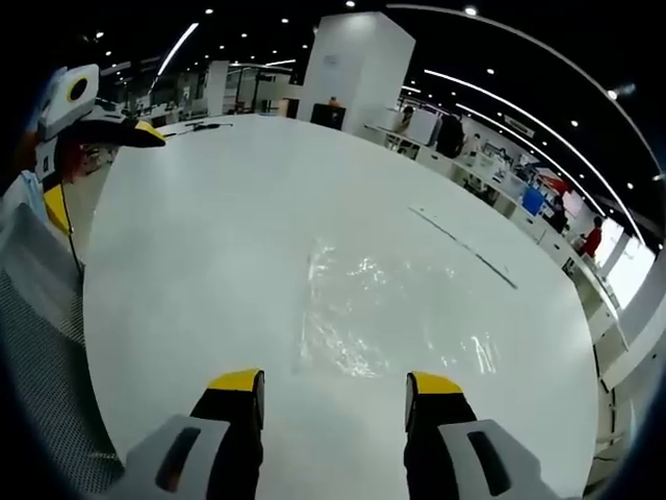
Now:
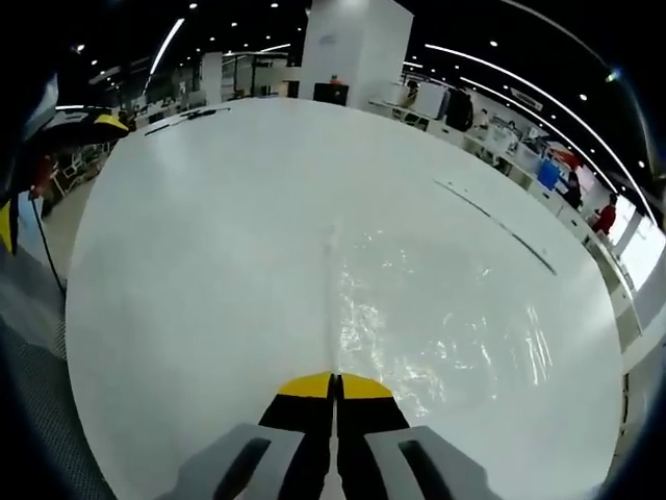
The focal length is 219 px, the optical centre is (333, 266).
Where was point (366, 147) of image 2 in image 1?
[352, 175]
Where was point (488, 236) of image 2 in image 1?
[449, 256]
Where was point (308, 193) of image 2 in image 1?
[299, 214]
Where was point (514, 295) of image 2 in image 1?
[465, 302]
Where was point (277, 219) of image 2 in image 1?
[274, 233]
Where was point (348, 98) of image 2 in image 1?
[344, 121]
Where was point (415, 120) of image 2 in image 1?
[408, 145]
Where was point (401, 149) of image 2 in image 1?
[383, 178]
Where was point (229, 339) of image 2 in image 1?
[236, 314]
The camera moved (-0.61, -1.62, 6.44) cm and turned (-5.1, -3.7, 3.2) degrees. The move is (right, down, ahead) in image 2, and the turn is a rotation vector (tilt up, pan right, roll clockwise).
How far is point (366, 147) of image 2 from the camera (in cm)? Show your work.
Match in image 1: (352, 175)
Lens distortion: too large to triangulate
Depth by eye ≈ 41.7 cm
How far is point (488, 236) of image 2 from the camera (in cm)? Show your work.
Match in image 1: (449, 256)
Lens distortion: too large to triangulate
Depth by eye ≈ 25.4 cm
